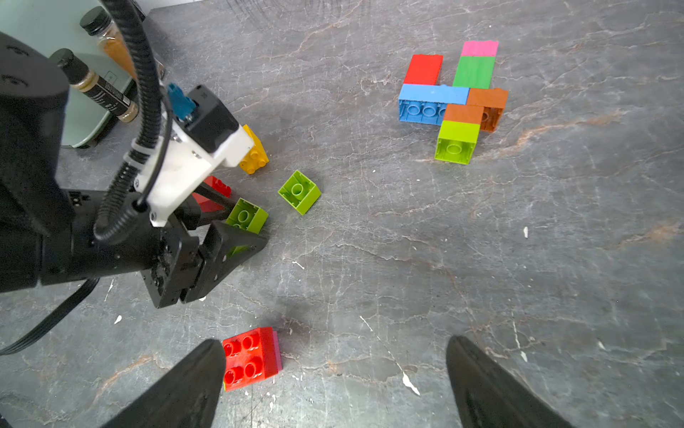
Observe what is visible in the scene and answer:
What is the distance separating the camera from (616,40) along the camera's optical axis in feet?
0.78

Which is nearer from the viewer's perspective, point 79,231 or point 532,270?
point 79,231

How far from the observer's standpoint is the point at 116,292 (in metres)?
0.30

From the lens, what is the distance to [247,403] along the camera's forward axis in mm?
214

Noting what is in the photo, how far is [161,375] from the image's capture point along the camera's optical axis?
24.5cm

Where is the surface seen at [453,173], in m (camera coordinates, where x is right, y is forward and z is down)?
(0.117, 0.237, -0.036)

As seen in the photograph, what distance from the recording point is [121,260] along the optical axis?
0.16 metres

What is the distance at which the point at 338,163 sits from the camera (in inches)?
10.93

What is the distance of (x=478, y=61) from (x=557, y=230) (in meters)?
0.16

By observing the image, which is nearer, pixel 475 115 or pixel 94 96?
pixel 475 115

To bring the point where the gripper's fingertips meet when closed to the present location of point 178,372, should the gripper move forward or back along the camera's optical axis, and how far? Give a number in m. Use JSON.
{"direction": "back", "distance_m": 0.021}

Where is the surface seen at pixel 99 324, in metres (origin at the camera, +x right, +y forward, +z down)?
(-0.285, 0.289, 0.126)

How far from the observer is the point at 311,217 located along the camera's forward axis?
0.26 meters

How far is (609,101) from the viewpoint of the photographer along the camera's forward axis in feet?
0.72

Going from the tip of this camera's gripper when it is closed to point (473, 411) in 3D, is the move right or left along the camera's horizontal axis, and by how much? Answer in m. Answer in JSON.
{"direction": "right", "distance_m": 0.046}

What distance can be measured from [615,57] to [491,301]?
0.26 m

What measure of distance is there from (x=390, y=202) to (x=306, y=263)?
104mm

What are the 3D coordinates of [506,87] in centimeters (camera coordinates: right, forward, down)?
(18.2, 25.3, -12.4)

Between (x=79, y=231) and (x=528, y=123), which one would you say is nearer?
(x=79, y=231)

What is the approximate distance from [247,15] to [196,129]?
1.361 feet

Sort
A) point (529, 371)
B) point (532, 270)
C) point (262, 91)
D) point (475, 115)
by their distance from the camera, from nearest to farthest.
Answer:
point (529, 371) → point (532, 270) → point (475, 115) → point (262, 91)

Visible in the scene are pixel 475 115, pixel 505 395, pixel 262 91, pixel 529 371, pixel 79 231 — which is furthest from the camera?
pixel 262 91

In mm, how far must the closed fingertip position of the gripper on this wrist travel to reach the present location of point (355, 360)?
127

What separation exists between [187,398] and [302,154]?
0.832 ft

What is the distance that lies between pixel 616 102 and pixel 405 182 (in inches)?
7.76

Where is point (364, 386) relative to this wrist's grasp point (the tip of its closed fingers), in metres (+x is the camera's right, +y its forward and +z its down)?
(0.023, 0.099, 0.081)

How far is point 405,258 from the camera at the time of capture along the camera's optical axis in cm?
22.1
